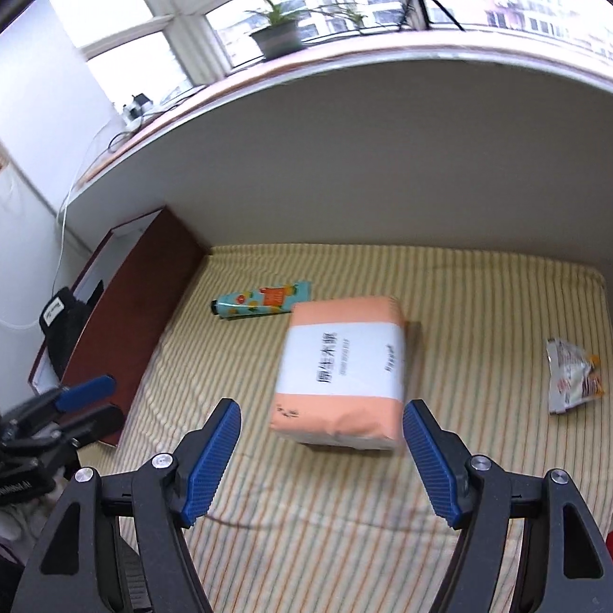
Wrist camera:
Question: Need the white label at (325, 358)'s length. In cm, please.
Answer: Around 8.6 centimetres, longest side.

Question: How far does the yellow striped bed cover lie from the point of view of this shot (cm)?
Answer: It's about 18.1 centimetres away.

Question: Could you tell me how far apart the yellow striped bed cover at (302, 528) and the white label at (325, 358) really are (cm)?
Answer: Around 13.2 centimetres.

